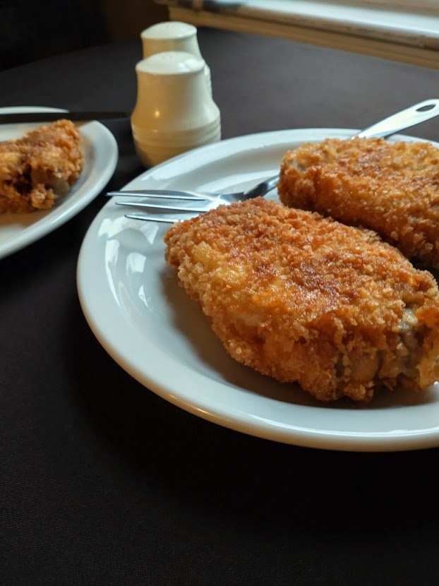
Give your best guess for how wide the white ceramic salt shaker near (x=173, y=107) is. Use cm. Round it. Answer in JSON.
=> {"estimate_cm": 6}
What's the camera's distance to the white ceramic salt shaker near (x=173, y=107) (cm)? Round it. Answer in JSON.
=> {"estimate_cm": 54}
